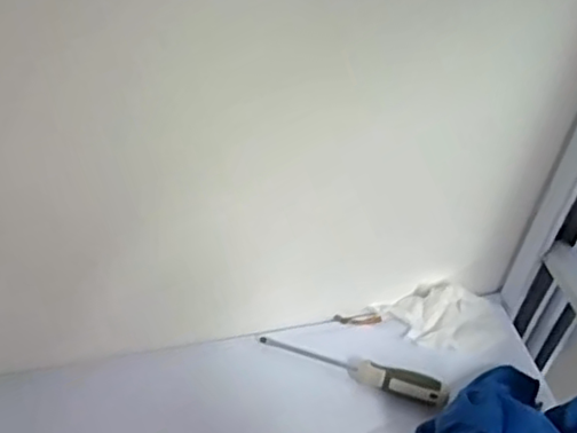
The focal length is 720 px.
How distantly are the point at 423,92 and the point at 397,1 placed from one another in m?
0.092

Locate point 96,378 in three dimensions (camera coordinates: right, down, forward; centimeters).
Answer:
(-19.1, 16.1, 71.5)

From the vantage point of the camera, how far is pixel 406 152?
2.470 feet

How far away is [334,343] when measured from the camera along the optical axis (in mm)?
748

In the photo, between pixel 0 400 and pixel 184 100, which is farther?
pixel 184 100

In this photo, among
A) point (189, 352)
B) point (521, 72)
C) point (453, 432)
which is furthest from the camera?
point (189, 352)

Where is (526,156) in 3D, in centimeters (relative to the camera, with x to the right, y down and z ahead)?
(22.7, -5.7, 69.1)

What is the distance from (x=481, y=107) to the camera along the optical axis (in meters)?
0.694

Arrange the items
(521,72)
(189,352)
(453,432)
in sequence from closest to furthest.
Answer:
(453,432) → (521,72) → (189,352)

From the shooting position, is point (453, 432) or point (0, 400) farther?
point (0, 400)

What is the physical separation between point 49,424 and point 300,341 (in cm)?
25.8

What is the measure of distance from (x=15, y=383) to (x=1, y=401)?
0.066 ft

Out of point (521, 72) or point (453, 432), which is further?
point (521, 72)

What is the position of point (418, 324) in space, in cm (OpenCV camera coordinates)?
(13.5, 11.2, 75.0)

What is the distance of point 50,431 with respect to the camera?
693mm

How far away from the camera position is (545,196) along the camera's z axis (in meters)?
0.701

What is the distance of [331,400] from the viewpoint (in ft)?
2.279

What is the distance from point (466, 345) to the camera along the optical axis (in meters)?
0.739

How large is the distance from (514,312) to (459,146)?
199mm

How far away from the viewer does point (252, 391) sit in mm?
713

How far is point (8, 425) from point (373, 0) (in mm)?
544

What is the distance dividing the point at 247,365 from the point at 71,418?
17.8cm

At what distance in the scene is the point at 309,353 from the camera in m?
0.721
